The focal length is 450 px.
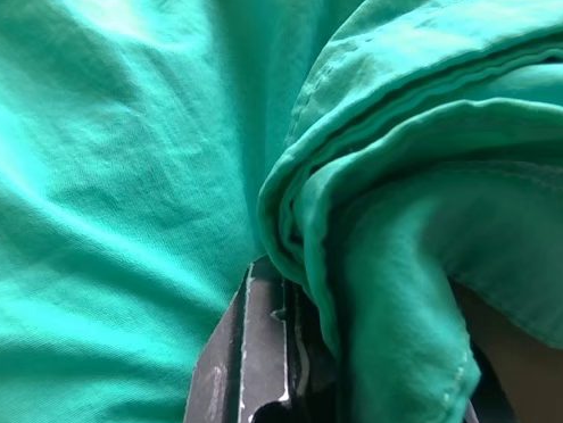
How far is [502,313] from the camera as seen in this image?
0.08 metres

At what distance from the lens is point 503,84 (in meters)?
0.07

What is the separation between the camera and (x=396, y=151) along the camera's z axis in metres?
0.06

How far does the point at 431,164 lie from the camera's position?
0.220 ft

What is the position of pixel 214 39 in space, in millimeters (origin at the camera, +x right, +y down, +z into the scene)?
(-16, -41, 106)

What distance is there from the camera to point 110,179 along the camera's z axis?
9.2 cm

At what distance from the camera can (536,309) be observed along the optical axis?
8.1cm

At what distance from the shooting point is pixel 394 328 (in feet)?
0.19

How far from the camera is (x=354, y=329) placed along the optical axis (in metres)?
0.06

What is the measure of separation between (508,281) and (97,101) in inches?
3.53

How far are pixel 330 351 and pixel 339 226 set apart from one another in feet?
0.06

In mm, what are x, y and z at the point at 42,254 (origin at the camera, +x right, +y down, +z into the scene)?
(-46, 8, 86)

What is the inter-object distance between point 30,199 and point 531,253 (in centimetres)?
9.3

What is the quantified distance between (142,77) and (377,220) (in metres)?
0.06

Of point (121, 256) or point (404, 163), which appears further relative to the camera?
point (121, 256)

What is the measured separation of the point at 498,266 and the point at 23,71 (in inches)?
4.13

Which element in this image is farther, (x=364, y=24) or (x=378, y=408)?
(x=364, y=24)

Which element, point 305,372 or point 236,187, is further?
point 236,187

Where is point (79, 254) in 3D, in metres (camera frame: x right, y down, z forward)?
(-0.039, 0.008, 0.087)

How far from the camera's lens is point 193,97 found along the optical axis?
101 mm
